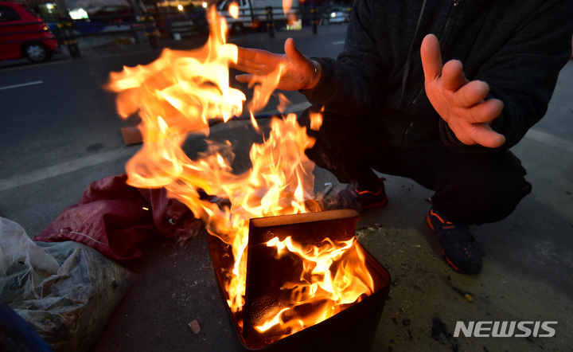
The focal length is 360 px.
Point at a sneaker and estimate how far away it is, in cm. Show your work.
Location: (456, 244)
Edges: (430, 209), (478, 272)
Apparent size = √((478 - 430)² + (272 - 209)²) = 79 px
Physical size ≈ 21.3 cm
Depth = focal length · physical size / apparent size = 360 · 21.3 / 79 = 97.1 cm
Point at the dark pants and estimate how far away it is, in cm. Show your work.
Location: (422, 166)
Edges: (300, 123), (523, 197)
Apparent size = √((523 - 300)² + (197 - 123)²) = 235 px
Physical size ≈ 60.4 cm
Depth = focal length · physical size / apparent size = 360 · 60.4 / 235 = 92.5 cm
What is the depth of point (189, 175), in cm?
95.9
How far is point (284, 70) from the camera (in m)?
0.83
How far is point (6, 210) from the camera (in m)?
1.17
